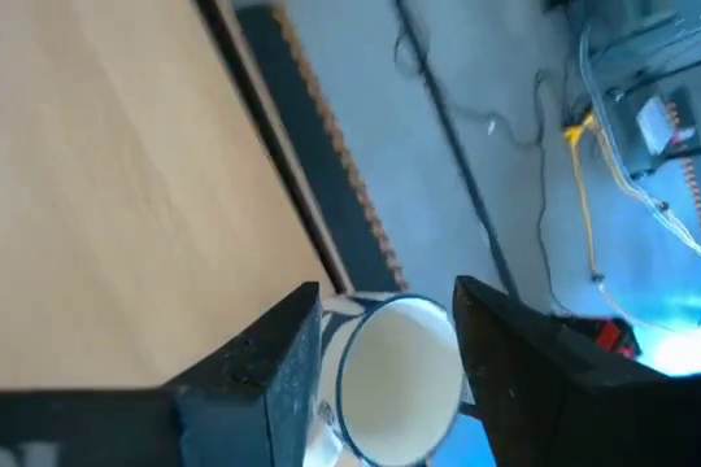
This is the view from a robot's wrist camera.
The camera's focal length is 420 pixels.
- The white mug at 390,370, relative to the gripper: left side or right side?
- Right.
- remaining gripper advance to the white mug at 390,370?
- I'd say 2.9 in.
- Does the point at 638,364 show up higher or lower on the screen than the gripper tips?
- In the photo, the point at 638,364 appears lower than the gripper tips.
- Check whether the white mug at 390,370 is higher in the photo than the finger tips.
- No.
